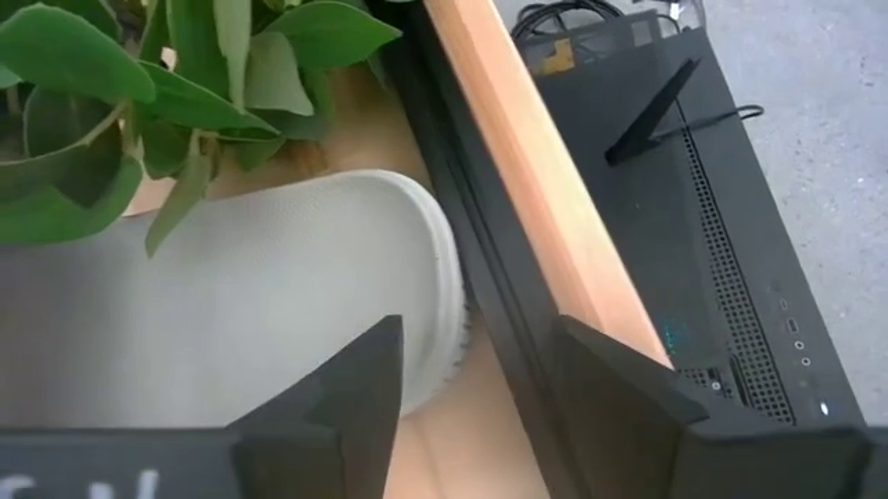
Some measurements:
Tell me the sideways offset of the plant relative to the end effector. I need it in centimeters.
left by 8.7
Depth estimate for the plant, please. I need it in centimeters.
10.4
